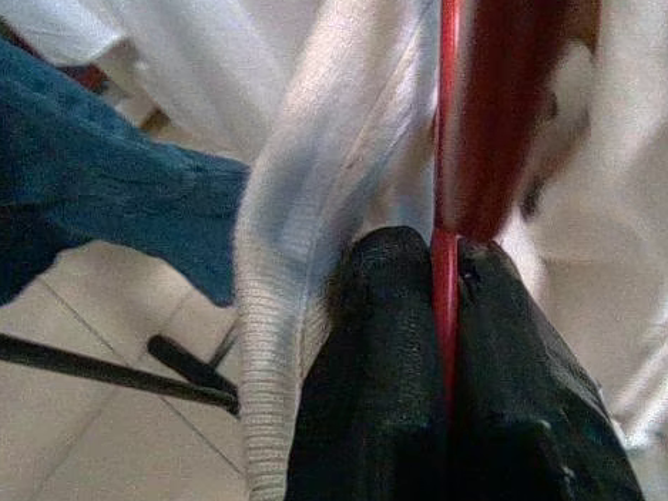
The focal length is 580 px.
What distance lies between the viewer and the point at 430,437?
0.192ft

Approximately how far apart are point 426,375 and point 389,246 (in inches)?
0.84

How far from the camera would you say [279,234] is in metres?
0.090

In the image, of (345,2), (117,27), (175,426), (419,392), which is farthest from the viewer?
(175,426)

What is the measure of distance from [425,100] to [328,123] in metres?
0.015

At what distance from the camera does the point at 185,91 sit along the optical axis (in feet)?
2.052

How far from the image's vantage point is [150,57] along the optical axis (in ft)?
1.917

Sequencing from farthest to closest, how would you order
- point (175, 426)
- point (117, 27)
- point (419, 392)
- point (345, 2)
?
point (175, 426)
point (117, 27)
point (345, 2)
point (419, 392)

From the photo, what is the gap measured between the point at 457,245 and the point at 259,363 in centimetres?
3.5

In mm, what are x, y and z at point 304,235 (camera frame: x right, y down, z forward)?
(-5, -2, 91)

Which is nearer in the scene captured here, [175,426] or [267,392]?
[267,392]

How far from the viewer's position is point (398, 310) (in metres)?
0.069

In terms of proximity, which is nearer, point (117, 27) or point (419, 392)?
point (419, 392)

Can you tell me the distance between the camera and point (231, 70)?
60.0cm

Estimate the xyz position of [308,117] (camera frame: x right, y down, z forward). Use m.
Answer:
(-0.004, -0.020, 0.085)

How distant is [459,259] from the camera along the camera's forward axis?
0.249 ft

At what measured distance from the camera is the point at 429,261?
7.7cm

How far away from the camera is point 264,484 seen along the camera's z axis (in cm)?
8.1

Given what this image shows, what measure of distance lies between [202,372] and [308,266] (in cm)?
86.6

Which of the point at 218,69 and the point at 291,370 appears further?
the point at 218,69

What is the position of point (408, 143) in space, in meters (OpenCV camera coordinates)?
(0.011, -0.017, 0.087)

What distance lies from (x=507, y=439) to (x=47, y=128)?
399 mm

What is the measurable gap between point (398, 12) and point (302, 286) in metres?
0.045
